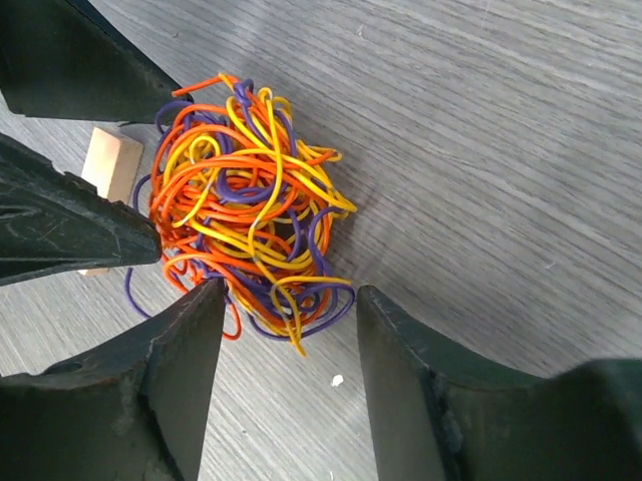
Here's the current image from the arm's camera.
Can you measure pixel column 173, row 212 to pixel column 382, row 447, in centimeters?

9.2 centimeters.

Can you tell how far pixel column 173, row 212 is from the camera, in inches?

5.4 inches.

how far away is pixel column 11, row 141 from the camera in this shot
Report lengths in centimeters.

10.5 centimeters.

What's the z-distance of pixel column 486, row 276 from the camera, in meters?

0.141 meters.

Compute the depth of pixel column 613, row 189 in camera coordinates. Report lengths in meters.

0.125 meters.

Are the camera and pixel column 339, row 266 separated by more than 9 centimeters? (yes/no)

Yes.

